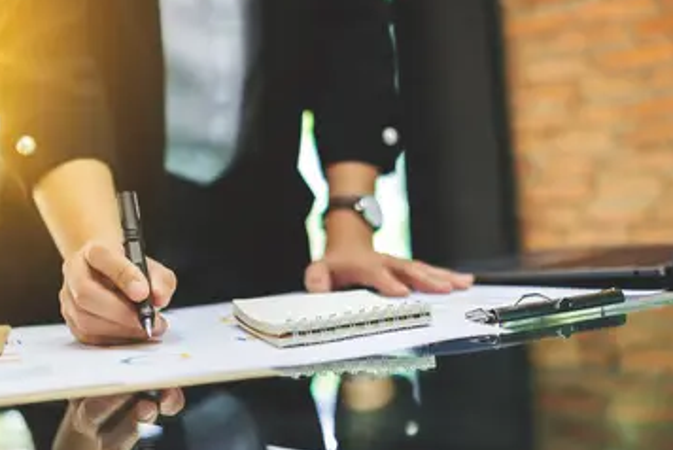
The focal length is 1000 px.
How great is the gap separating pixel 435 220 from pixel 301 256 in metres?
2.28

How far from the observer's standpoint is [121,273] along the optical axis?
28.5 inches

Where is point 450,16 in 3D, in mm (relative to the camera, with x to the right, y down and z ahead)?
(408, -748, 3591)

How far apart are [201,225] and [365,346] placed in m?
0.66

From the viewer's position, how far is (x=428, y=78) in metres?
3.69

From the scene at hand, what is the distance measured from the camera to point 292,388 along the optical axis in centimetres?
57

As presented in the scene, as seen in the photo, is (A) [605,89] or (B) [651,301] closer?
(B) [651,301]

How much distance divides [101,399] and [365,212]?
2.50 ft

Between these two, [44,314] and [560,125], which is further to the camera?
[560,125]

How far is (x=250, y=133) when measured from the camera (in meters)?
1.35

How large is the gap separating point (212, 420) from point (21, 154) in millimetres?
649

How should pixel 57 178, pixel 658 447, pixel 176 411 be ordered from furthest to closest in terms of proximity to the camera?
pixel 57 178, pixel 176 411, pixel 658 447

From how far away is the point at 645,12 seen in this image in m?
3.14

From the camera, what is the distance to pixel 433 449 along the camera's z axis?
42 centimetres

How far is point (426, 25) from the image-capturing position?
12.1ft

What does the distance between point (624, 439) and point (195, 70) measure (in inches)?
38.3

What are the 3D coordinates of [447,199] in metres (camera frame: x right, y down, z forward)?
(0.40, -0.09, 3.67)

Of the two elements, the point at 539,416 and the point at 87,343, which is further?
the point at 87,343

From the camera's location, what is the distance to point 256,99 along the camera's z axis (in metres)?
1.35

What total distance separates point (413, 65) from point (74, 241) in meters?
2.85

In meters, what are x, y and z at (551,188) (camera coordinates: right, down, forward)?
(0.72, -0.13, 3.42)

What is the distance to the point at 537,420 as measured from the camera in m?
0.47

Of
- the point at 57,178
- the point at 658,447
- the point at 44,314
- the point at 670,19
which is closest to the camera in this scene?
the point at 658,447
